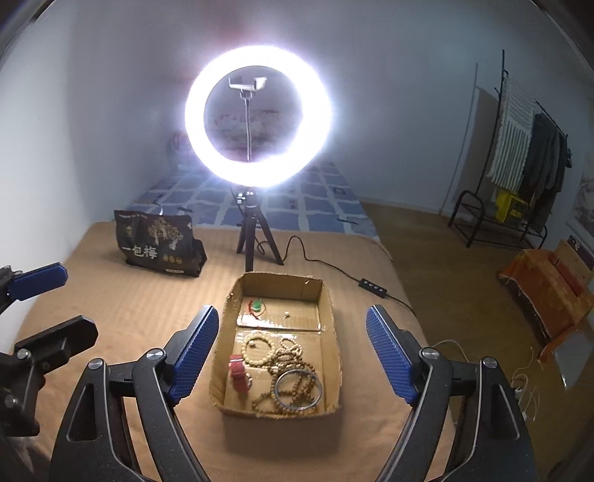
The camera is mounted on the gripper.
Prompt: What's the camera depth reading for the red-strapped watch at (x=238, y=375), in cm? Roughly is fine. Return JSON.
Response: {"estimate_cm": 26}

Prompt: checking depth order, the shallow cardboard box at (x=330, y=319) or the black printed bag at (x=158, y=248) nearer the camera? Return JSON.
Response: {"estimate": "shallow cardboard box"}

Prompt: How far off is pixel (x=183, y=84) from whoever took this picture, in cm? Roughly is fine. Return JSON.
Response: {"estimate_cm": 99}

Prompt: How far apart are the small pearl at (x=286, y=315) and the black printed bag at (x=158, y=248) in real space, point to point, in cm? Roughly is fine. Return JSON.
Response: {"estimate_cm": 33}

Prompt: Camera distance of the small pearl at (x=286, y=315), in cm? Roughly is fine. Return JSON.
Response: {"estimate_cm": 42}

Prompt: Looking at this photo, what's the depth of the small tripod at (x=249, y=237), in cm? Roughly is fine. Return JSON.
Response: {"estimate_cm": 47}

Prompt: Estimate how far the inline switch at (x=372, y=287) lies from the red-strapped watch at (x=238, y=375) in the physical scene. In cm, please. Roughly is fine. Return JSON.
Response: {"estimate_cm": 36}

